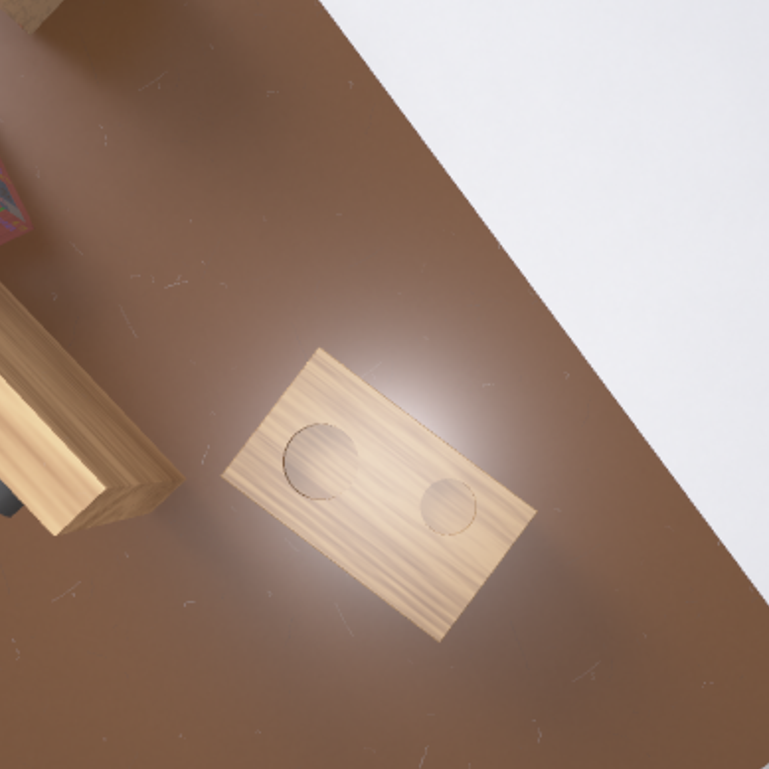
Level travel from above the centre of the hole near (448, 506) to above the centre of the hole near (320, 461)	2 inches
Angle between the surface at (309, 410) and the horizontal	0°
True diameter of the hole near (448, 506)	1 inch
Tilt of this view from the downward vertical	4°
